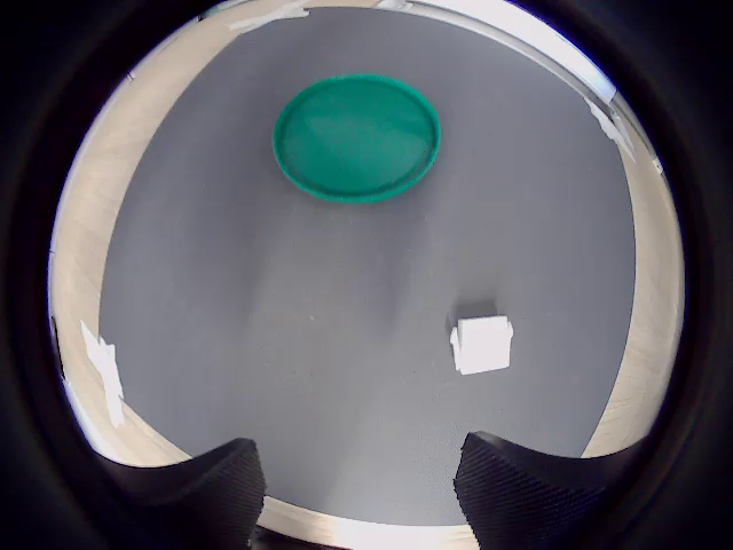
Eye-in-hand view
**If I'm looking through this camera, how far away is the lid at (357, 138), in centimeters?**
14.7 cm, roughly.

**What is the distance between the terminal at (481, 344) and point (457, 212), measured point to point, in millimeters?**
I get 63 mm.

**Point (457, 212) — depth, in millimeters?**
148 mm.

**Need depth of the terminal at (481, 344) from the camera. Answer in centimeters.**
It's 13.0 cm away.

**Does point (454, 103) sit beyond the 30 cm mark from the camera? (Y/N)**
N

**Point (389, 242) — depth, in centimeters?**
14.6 cm from the camera.

